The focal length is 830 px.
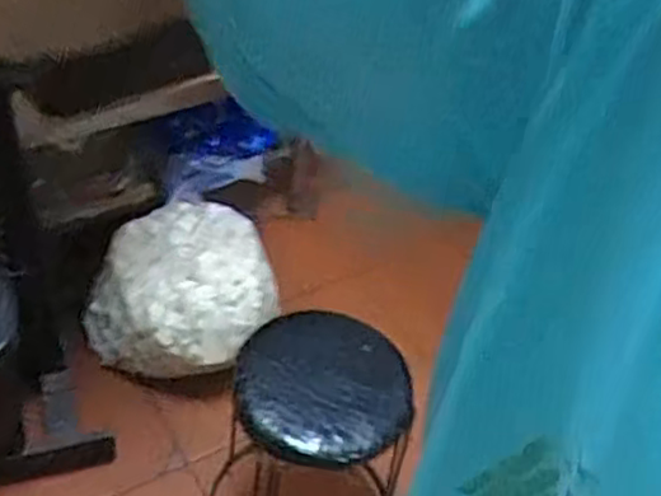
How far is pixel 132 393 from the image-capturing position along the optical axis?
5.658 feet

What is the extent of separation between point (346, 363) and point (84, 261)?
2.265 feet

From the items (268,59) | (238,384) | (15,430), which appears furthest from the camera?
(15,430)

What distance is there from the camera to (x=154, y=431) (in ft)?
5.56

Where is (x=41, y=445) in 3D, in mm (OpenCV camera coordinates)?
(-559, 382, 1590)

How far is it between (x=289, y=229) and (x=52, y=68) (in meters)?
0.67

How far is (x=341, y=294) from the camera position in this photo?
201.8 centimetres

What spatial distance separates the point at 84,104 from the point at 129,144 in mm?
169

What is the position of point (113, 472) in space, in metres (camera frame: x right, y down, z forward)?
(-0.432, 0.447, 1.642)

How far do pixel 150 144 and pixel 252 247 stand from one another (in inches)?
12.10

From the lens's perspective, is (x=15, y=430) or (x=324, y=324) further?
(x=15, y=430)

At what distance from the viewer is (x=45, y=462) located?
5.235ft

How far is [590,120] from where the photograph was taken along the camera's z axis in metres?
0.26

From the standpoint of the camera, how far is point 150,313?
162.4 cm

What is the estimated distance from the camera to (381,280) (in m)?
1.97

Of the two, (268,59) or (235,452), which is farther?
(235,452)

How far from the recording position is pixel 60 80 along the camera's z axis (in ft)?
4.98

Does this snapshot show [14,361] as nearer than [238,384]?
No

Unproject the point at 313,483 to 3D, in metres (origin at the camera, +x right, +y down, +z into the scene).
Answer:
(-0.032, 0.440, 1.544)

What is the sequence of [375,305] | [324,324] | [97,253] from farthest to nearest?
[375,305], [97,253], [324,324]

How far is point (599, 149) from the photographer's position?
0.25 m

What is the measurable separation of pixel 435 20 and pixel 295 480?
134.8 centimetres

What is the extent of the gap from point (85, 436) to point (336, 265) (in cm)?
69.0
